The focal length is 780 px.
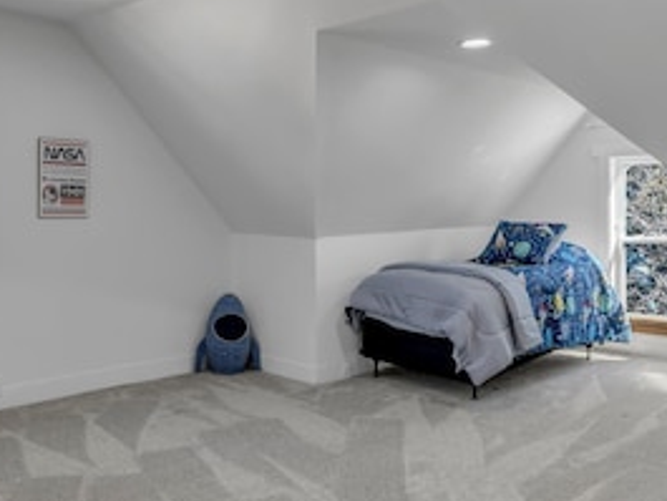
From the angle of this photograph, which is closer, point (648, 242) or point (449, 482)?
point (449, 482)

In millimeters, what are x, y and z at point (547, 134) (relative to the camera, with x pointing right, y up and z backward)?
(1630, 889, -5955)

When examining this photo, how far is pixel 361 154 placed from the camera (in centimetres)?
472

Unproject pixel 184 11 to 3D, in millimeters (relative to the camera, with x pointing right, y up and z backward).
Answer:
(-787, 1268, -4088)

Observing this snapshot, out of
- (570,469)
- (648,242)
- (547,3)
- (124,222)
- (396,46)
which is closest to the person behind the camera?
(547,3)

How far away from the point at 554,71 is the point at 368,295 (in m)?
2.20

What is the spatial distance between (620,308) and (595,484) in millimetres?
2840

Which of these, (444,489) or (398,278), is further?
(398,278)

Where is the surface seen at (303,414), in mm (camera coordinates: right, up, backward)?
(-171, -914, -4407)

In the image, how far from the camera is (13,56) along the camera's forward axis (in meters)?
4.49

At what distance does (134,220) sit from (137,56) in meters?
1.09

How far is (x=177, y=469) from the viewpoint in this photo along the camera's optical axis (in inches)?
139

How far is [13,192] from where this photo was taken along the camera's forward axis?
4.52 meters

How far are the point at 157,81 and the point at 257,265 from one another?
4.90 ft

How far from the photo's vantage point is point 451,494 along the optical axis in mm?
3245

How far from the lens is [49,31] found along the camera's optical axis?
466 centimetres

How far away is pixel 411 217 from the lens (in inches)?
223

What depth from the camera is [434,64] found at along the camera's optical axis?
179 inches

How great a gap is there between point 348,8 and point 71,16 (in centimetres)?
195

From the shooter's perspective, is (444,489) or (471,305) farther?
(471,305)

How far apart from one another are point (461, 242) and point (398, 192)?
3.96 ft

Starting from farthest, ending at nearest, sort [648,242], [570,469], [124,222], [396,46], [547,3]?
[648,242] > [124,222] > [396,46] > [570,469] > [547,3]

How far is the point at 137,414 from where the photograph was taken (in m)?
4.40
